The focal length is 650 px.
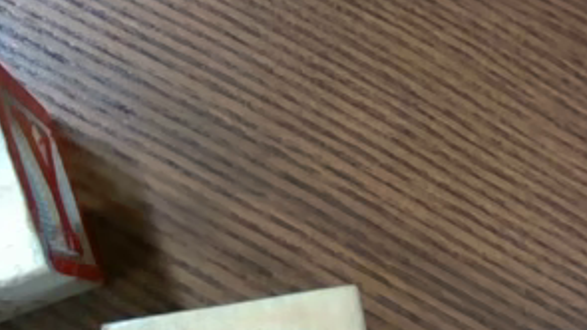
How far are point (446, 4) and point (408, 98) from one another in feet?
0.058

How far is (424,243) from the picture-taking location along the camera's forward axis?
0.104 meters

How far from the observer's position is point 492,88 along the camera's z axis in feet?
0.362

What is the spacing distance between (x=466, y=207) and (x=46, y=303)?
0.067m

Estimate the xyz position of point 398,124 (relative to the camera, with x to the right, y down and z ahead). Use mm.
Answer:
(17, -6, 108)

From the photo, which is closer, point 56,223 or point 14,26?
point 56,223

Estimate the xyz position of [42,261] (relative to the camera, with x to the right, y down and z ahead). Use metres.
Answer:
(-0.028, 0.011, 0.070)

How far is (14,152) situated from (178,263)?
1.37 inches

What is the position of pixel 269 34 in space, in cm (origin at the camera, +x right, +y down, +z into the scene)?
(-0.4, -2.1, 11.0)

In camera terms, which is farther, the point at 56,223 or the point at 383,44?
the point at 383,44

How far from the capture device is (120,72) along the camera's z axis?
107mm

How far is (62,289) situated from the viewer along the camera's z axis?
8.5cm

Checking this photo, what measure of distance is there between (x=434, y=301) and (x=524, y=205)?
2.2 centimetres

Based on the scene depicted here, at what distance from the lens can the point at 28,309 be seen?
9.2 centimetres

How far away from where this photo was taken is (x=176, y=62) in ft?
0.354

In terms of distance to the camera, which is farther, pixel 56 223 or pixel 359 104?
pixel 359 104

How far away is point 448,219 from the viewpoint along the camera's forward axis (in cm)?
10.5

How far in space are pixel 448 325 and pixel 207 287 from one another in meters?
0.039

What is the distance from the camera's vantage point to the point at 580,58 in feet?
0.369

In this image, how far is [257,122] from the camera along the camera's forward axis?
0.350ft

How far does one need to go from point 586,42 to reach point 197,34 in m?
0.065
